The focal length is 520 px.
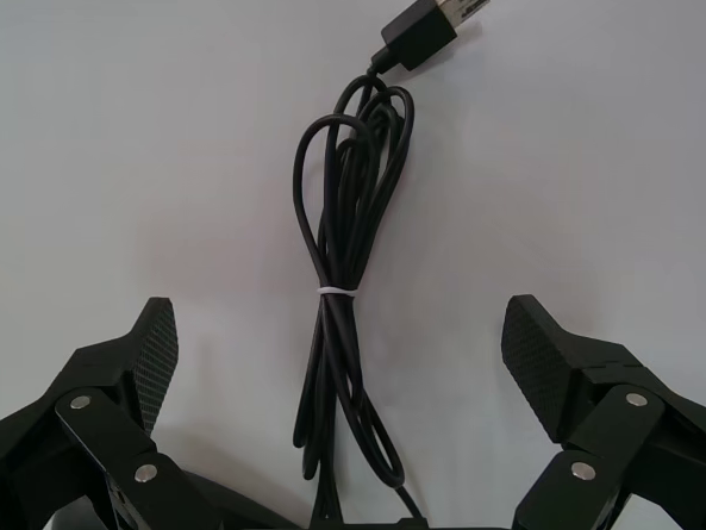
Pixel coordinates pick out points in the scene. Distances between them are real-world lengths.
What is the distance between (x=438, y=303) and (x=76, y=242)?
0.524 feet

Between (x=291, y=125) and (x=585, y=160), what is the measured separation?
0.355 feet

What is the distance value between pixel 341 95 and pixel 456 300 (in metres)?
0.087

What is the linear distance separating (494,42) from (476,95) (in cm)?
2.0

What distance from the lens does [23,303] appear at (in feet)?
0.746

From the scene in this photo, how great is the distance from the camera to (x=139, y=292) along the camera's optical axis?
21.8cm

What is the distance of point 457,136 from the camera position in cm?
19.7

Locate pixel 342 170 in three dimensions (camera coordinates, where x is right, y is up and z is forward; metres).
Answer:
(-0.004, 0.034, 0.188)

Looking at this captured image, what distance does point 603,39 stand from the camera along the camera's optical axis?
18.9 cm

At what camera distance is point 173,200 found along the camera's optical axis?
214 mm

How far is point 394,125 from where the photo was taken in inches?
7.42

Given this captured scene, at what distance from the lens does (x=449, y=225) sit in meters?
0.198

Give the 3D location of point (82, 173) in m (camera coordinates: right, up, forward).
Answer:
(-0.120, 0.041, 0.220)

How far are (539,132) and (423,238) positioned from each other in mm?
55

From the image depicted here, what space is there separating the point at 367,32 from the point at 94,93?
120 millimetres

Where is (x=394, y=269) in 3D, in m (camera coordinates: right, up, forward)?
(0.015, -0.002, 0.202)

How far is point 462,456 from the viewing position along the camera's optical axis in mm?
199

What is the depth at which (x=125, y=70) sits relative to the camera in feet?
0.705
